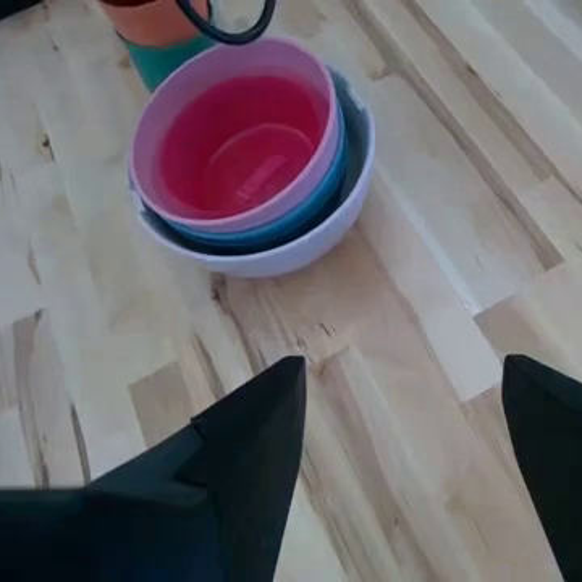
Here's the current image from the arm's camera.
The straight-line distance between the gripper tips and the white bowl at column 270, row 264 is 10 inches.
In the end effector's own frame, reaching the pale pink bowl at column 274, row 55 takes a move of 3 inches to the left, 3 inches up and 12 inches forward.
